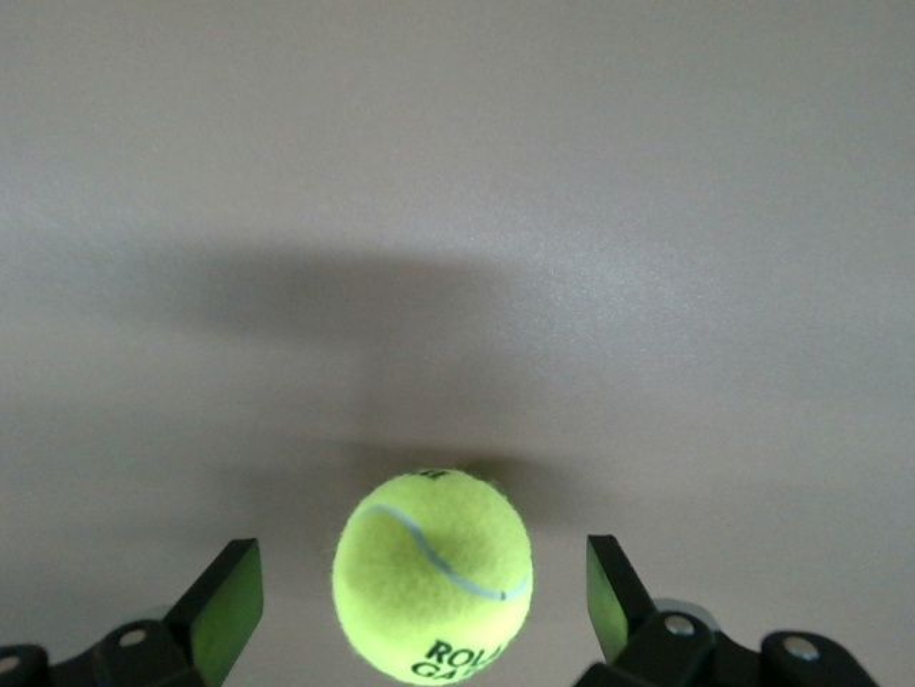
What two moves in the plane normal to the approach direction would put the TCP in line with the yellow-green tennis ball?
Right: 0.003 m; down: 0.007 m.
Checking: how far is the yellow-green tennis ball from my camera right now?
0.164 m.
